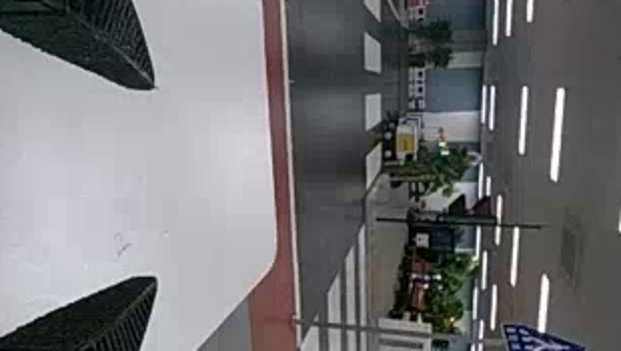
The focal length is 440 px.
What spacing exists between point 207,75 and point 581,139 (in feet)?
18.37

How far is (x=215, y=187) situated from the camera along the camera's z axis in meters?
0.49

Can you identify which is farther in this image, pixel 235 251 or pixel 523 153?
pixel 523 153

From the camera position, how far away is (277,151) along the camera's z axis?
3.05 m

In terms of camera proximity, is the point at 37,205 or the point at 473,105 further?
the point at 473,105

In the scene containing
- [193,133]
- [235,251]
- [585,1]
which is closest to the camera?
[193,133]

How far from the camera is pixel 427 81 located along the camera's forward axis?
14.30 metres

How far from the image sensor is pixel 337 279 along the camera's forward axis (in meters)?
4.88

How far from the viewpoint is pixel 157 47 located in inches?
15.48

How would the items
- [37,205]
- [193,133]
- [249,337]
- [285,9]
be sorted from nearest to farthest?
[37,205], [193,133], [249,337], [285,9]

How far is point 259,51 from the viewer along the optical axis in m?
0.59

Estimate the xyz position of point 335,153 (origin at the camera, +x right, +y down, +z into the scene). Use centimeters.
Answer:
(27.6, -24.1, 479.1)

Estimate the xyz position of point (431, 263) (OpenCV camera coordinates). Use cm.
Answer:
(369.6, 269.3, 1314.3)

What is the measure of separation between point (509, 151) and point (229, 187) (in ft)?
32.63

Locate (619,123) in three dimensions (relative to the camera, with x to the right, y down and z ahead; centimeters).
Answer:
(286.4, -48.2, 392.9)

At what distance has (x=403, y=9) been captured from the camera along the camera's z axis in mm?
11934

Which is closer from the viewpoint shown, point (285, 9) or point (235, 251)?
point (235, 251)

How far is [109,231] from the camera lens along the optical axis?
342 mm

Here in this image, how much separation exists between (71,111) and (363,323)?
6.62m

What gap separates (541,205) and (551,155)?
1006 millimetres

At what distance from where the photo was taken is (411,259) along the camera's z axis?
1297.5cm

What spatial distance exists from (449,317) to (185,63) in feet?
35.10

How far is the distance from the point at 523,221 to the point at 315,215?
550.0 centimetres
